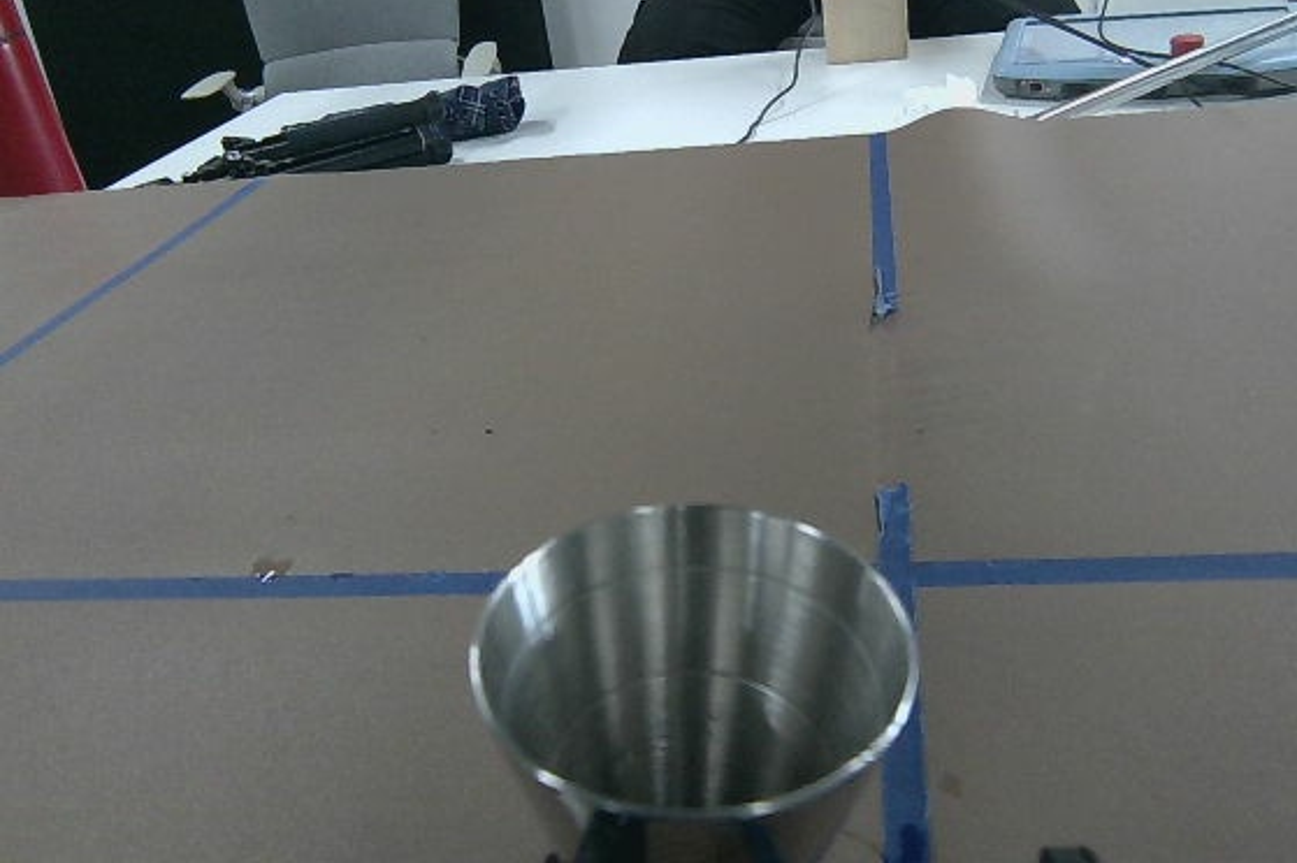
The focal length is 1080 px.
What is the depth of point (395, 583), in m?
0.321
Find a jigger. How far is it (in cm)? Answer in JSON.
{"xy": [692, 676], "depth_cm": 21.4}
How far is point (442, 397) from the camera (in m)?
0.418
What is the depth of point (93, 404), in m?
0.448
